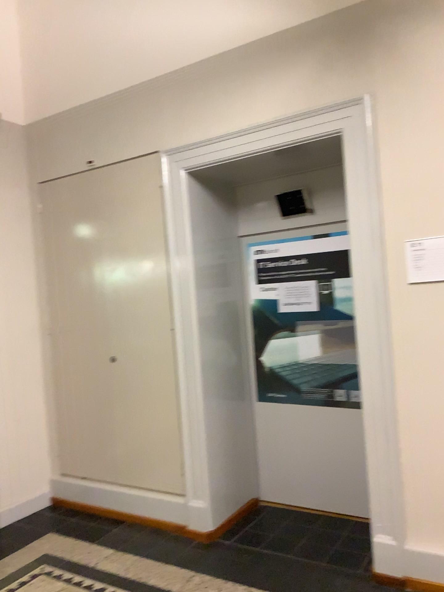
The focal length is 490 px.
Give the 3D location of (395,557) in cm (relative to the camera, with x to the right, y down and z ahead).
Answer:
(88, 136, 249)

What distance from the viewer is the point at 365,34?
2.56 m

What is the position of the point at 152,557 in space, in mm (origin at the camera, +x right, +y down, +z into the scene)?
(-403, 1580, 2900)

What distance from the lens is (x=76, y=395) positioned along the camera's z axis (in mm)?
3805

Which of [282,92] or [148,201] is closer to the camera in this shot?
[282,92]

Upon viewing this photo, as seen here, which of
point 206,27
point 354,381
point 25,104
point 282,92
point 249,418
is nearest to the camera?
point 282,92

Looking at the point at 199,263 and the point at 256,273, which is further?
the point at 256,273

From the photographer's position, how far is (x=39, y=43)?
3.86 m

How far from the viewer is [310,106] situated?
270 centimetres

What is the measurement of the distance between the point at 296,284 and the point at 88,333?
160 centimetres

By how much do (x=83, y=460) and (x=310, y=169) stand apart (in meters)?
2.73

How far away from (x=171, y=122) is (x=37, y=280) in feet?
5.44

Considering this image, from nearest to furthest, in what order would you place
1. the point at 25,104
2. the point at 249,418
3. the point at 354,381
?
the point at 354,381 < the point at 249,418 < the point at 25,104

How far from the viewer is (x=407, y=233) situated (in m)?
2.44

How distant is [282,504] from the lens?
3533mm

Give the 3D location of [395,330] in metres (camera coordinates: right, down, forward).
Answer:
(0.87, 0.20, 2.44)

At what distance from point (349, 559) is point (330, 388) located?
3.42 feet

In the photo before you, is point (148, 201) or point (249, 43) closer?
point (249, 43)

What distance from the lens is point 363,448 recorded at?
3.21m

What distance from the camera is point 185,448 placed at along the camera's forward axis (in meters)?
3.24

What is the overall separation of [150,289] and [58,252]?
0.97m

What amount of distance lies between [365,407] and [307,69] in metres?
1.87

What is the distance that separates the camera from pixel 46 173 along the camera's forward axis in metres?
3.88
